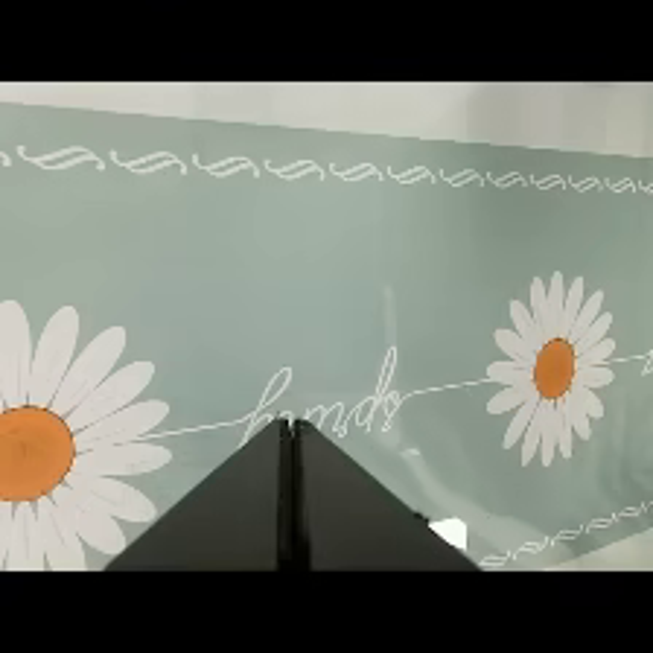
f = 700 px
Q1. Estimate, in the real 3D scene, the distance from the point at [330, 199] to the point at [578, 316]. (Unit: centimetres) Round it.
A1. That's roughly 20 cm.

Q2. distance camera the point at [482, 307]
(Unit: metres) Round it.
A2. Somewhere near 0.39 m.

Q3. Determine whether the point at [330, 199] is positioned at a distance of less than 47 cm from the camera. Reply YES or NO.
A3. YES

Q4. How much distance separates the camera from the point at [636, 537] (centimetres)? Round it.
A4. I'd estimate 51 cm.

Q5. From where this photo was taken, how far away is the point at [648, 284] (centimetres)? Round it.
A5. Around 48 cm.

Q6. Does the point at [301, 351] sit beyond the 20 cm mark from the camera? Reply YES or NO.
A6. YES

